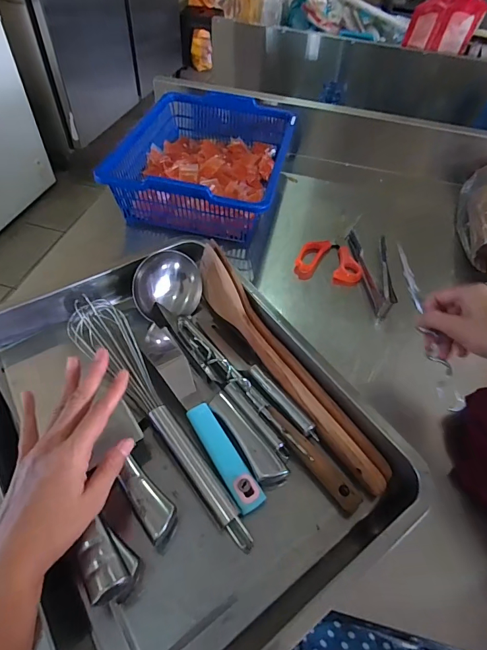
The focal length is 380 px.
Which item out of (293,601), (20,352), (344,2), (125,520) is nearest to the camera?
(293,601)

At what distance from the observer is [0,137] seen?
1.640m

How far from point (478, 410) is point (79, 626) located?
1.419ft

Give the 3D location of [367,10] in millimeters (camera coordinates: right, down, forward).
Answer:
(342, -865, 1052)

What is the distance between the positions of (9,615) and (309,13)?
4.617 feet

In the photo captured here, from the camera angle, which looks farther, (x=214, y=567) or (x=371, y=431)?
(x=371, y=431)

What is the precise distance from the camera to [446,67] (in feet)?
3.698

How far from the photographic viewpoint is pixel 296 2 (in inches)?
43.89

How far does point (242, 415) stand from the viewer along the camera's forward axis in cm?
42.3

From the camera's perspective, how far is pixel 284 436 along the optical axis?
406mm

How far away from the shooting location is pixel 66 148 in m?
2.029

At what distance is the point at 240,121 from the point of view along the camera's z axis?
0.770 meters

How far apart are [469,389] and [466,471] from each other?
0.325 ft

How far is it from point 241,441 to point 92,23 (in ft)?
7.437

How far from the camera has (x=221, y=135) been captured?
0.794 meters

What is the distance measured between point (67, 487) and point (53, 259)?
422 mm

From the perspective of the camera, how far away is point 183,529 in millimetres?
370

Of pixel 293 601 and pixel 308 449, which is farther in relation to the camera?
pixel 308 449

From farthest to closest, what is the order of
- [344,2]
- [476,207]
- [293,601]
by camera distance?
[344,2] > [476,207] > [293,601]

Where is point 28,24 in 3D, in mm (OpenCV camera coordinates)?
(-910, -1273, 1620)

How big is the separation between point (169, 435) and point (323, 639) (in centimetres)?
44.3

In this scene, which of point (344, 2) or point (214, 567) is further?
point (344, 2)

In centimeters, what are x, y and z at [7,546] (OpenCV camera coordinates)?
(-16.8, 15.8, 27.2)
